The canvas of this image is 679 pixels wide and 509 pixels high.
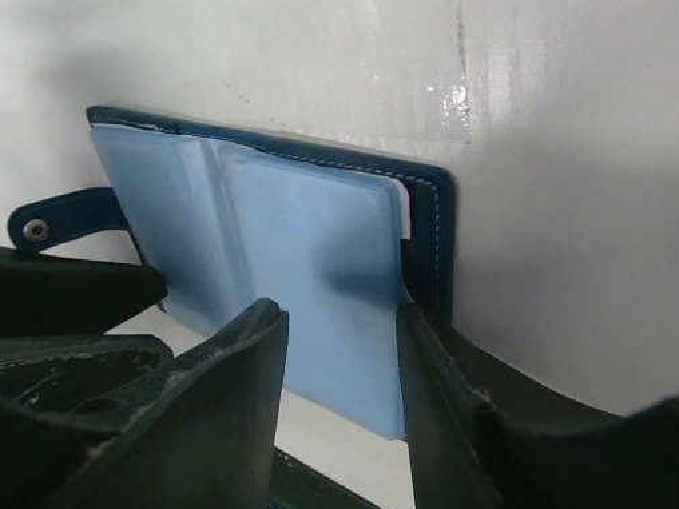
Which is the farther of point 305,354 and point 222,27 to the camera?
point 305,354

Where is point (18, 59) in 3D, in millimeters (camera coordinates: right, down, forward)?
(-144, -88, 235)

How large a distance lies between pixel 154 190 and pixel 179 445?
15.4 cm

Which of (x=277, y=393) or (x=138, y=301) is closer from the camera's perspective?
(x=277, y=393)

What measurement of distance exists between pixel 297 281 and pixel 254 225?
0.075 feet

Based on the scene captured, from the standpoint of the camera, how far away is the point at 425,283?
13.9 centimetres

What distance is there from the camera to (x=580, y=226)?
109mm

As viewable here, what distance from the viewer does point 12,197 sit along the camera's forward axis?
1.088 feet

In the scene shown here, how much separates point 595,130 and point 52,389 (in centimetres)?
18.1

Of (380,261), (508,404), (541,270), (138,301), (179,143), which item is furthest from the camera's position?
(138,301)

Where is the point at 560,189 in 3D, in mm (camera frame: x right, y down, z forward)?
(46, -14, 108)

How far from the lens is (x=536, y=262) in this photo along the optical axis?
12.0 cm

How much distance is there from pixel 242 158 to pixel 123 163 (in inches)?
2.78

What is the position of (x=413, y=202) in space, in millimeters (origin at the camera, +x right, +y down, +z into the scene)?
(18, -13, 129)

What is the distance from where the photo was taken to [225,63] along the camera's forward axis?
0.153 m

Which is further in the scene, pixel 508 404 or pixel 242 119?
pixel 242 119

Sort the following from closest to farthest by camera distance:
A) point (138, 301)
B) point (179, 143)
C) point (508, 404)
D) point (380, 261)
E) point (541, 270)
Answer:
point (508, 404) → point (541, 270) → point (380, 261) → point (179, 143) → point (138, 301)

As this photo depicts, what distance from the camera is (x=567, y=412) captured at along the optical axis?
0.071 meters

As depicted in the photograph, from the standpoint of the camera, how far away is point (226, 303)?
20.8cm

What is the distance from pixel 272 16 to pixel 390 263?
0.071 metres

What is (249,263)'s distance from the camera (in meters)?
0.183

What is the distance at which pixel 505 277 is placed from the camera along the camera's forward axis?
12.7 cm

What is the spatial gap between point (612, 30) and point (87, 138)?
0.694 ft
